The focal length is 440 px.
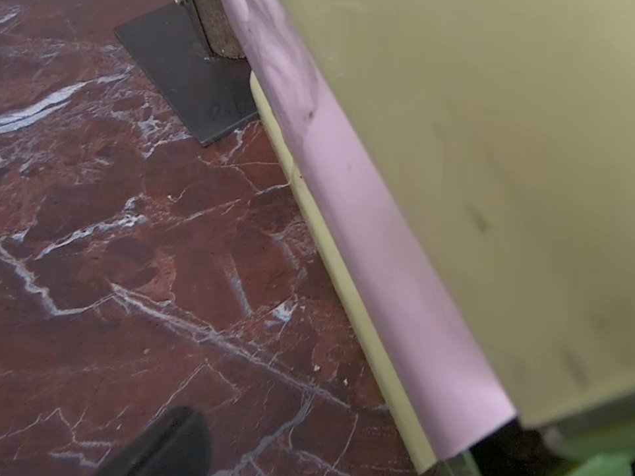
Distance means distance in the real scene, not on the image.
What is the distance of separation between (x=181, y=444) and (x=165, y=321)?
0.161 meters

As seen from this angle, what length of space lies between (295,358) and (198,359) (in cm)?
4.6

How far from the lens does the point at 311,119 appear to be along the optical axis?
115mm

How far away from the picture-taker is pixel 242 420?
0.738 ft

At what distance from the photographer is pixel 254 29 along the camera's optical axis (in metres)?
0.136

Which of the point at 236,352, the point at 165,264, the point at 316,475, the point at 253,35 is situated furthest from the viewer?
the point at 165,264

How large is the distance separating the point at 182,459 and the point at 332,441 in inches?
4.95

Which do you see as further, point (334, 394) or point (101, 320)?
point (101, 320)

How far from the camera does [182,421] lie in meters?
0.101

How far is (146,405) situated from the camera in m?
0.236

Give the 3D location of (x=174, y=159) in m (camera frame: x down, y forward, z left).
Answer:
(-0.049, 0.302, 0.086)

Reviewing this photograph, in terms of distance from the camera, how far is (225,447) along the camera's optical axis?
22.2 cm

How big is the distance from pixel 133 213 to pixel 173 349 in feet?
0.276

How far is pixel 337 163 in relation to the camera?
107 millimetres

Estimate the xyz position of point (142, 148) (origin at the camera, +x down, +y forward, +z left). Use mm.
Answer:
(-56, 309, 106)

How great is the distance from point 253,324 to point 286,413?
4.5 cm

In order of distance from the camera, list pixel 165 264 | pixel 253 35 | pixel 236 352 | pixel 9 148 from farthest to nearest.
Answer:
1. pixel 9 148
2. pixel 165 264
3. pixel 236 352
4. pixel 253 35

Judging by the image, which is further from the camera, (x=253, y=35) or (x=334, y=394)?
(x=334, y=394)

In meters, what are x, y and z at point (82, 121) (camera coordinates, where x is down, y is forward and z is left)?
(-0.075, 0.327, 0.149)

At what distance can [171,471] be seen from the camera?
0.320 feet

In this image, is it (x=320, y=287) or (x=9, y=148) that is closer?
(x=320, y=287)

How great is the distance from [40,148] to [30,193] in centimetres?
3.3

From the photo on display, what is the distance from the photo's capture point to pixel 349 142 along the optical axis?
100 millimetres
